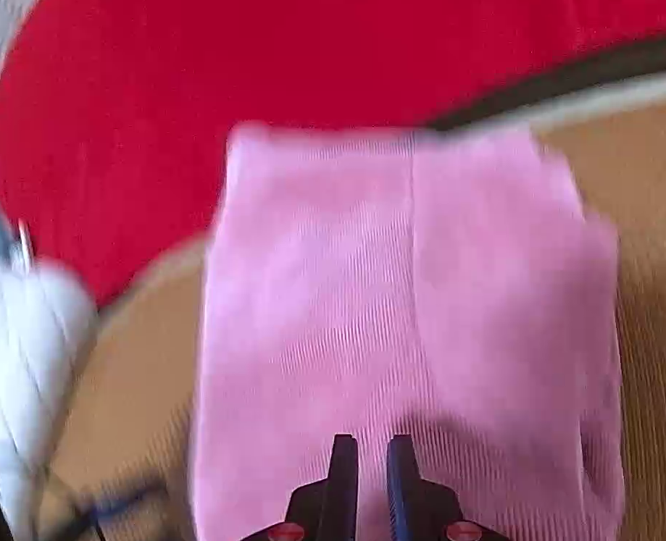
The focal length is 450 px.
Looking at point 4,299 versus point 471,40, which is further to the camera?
point 4,299

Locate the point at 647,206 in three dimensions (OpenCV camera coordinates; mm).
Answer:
(172, -41, 201)

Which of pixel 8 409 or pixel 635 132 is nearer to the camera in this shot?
pixel 635 132

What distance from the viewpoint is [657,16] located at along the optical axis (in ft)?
0.845

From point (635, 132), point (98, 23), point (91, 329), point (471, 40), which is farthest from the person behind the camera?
point (91, 329)

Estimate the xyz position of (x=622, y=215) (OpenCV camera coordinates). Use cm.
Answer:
(15.8, -3.5, 20.9)

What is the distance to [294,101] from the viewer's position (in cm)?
44.1

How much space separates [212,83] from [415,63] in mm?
232

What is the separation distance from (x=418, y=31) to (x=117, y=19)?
0.403 metres

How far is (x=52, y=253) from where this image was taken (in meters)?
0.754

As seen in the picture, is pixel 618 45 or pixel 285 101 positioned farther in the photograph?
pixel 285 101

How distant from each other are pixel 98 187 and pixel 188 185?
0.193 meters

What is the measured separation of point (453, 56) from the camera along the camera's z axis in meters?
0.358

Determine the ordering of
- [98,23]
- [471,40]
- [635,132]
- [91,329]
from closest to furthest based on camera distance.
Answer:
1. [635,132]
2. [471,40]
3. [98,23]
4. [91,329]

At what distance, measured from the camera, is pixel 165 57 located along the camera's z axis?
47.9 cm

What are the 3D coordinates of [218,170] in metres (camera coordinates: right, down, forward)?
(-0.137, -0.121, 0.514)

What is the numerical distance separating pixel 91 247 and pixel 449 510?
2.452 feet

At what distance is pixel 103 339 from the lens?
616 mm

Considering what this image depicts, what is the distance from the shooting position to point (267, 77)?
441mm

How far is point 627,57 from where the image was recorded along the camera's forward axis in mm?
286

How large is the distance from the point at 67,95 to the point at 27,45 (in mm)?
173

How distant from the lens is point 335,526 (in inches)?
3.08

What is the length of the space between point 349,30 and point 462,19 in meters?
0.107
